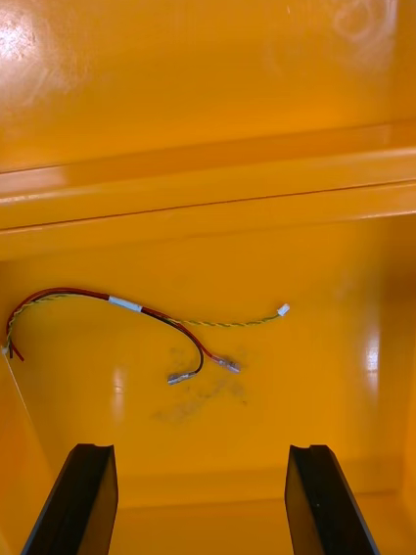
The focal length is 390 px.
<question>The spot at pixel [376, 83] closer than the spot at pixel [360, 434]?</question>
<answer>Yes.</answer>
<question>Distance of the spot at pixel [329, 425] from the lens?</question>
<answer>31.1 centimeters.</answer>
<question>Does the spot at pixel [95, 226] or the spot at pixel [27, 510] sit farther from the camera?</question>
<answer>The spot at pixel [27, 510].</answer>
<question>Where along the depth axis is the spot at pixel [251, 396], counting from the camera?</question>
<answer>29.8 centimeters.</answer>
